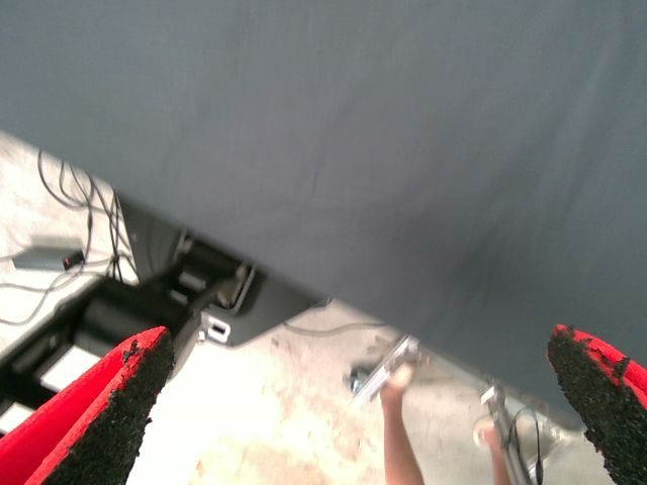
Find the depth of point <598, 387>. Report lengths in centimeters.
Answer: approx. 8.0 cm
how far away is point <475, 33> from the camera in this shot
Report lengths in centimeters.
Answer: approx. 23.8 cm
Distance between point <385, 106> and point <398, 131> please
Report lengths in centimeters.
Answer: approx. 1.9 cm
